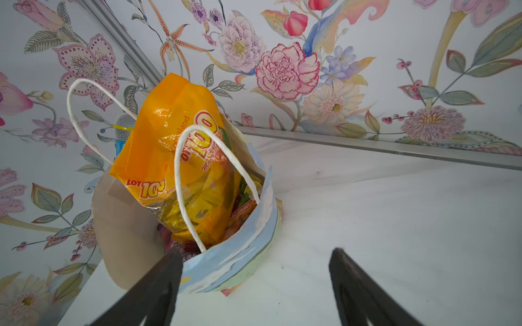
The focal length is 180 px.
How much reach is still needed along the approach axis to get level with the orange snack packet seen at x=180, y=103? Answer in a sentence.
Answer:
The forward offset of the orange snack packet seen at x=180, y=103 from the gripper's fingertips along the approach axis is 0.158 m.
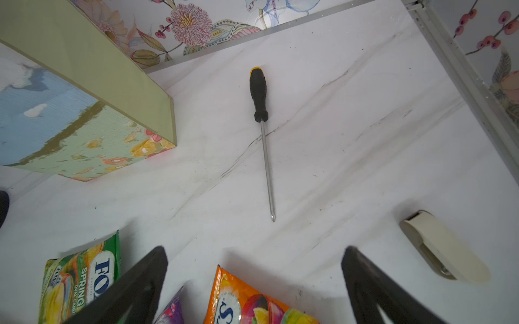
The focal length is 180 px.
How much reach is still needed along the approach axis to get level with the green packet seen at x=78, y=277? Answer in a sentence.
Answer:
The forward offset of the green packet seen at x=78, y=277 from the gripper's fingertips along the approach axis is 0.102 m.
